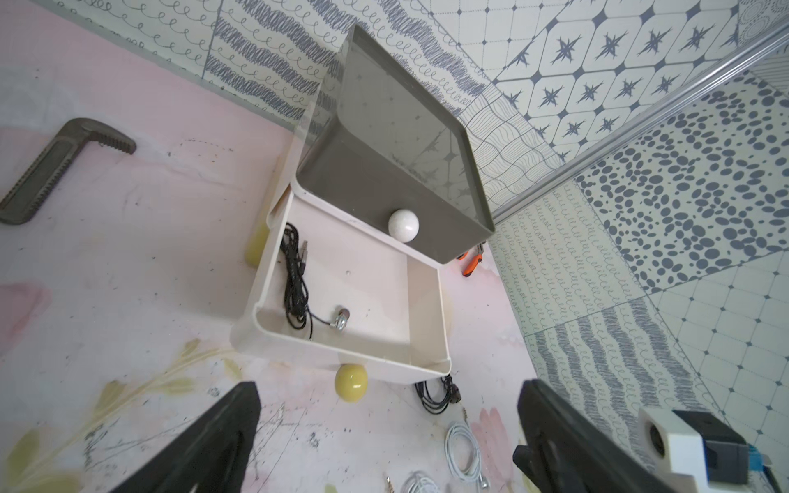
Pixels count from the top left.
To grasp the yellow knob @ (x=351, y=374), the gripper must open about 27 mm.
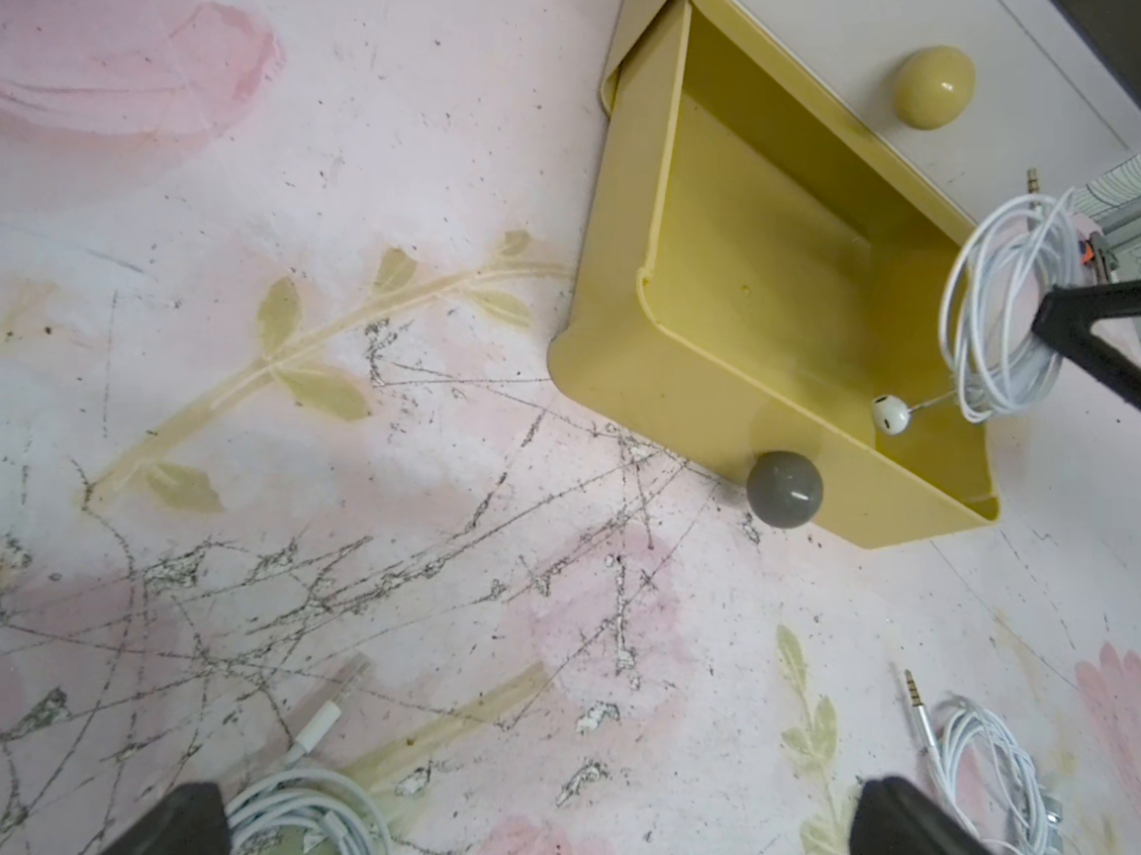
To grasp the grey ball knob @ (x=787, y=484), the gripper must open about 28 mm.
